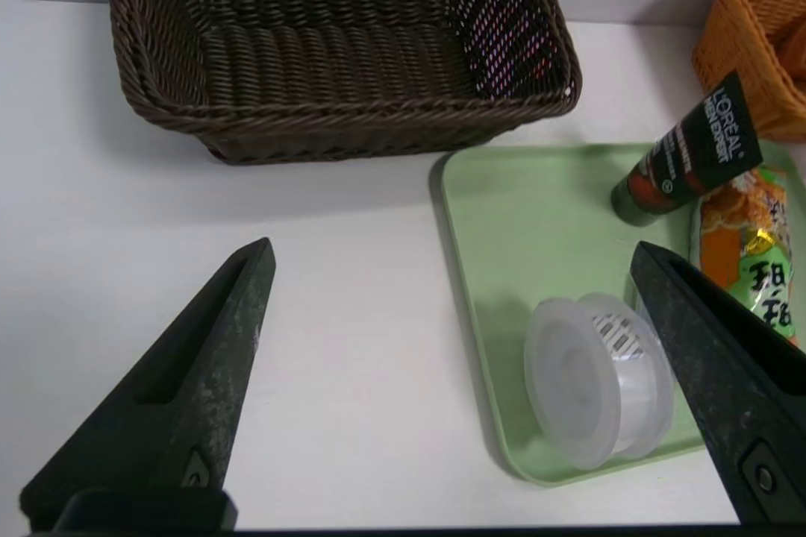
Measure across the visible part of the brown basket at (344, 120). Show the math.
Real size ≈ 29.3 cm
Opposite edges: (121, 82), (581, 82)
Apparent size = 581 - 121 = 460 px
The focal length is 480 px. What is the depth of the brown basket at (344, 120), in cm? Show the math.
Distance = focal length × real size / apparent size = 480 × 29.3 / 460 = 30.6 cm
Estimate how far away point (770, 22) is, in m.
0.541
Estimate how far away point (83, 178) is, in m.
0.347
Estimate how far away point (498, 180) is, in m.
0.419
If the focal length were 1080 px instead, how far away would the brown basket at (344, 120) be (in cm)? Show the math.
Distance = focal length × real size / apparent size = 1080 × 29.3 / 460 = 68.8 cm
